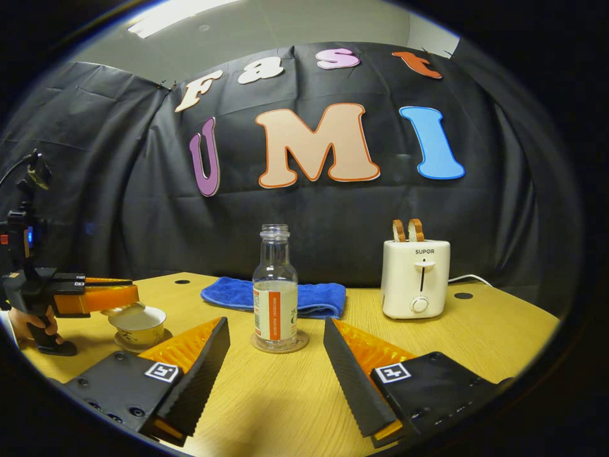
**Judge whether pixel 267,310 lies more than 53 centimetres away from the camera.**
No.

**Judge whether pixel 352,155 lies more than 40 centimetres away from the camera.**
Yes.

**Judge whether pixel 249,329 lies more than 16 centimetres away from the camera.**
Yes.

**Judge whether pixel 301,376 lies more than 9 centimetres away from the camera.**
Yes.

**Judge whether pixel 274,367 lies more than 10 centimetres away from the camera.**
Yes.

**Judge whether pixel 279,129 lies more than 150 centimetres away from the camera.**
No.

